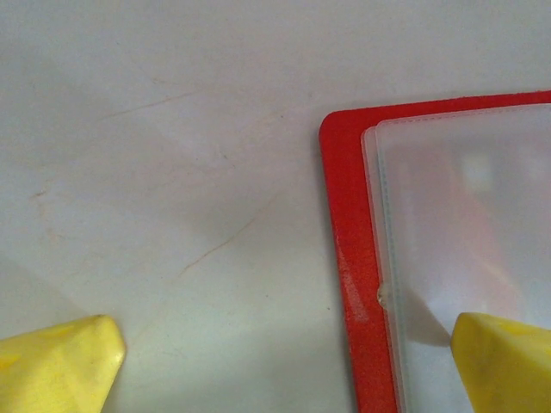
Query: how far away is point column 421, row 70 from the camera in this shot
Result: 10.5 centimetres
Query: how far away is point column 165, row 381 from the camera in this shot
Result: 9.4 centimetres
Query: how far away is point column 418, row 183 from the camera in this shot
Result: 10.3 centimetres
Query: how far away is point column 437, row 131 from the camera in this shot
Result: 10.4 centimetres
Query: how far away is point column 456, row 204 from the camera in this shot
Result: 10.4 centimetres
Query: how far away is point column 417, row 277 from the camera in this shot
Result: 10.2 centimetres
